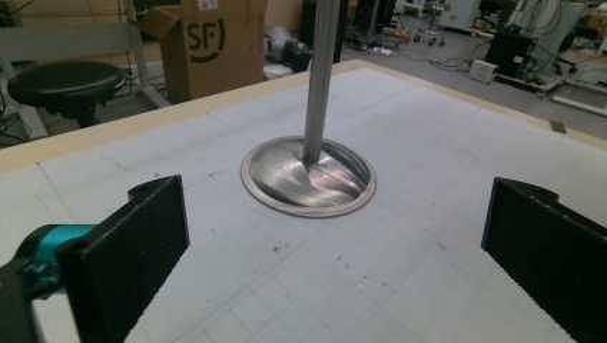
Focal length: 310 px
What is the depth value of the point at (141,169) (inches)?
12.8 inches.
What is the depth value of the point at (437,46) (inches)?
161.4 inches.
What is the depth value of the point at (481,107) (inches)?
23.1 inches.
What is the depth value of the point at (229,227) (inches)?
10.6 inches.
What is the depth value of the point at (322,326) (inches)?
8.1 inches.
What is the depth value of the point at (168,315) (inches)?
7.9 inches.
